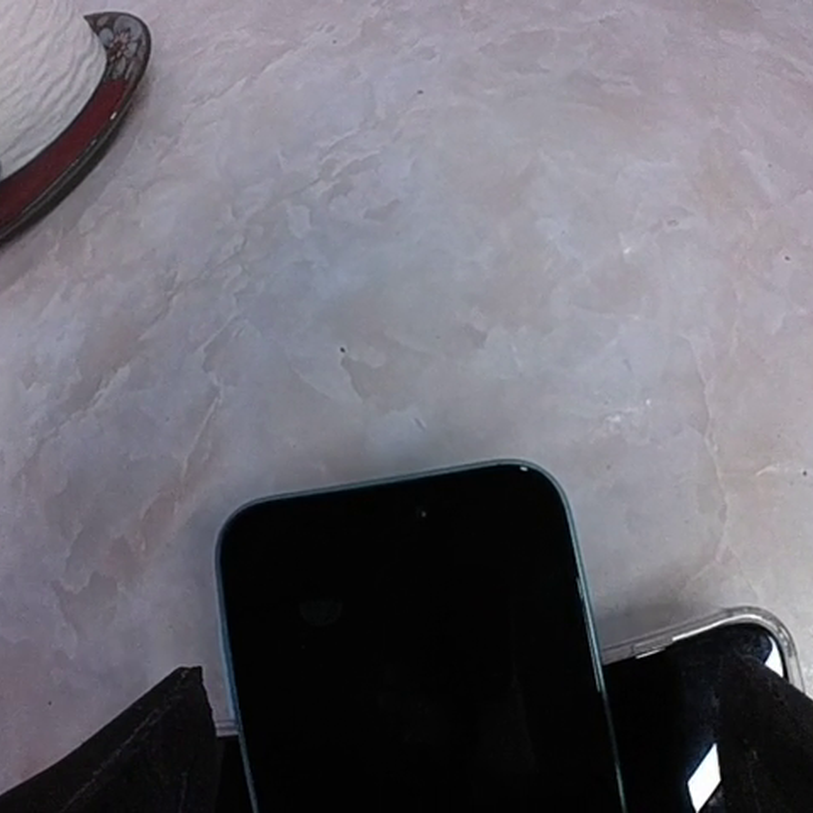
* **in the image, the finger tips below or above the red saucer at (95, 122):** below
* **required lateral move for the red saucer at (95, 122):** left
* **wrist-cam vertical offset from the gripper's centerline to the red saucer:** up: 10.6cm
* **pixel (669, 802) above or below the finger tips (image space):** below
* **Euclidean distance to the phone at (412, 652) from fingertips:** 1.6cm
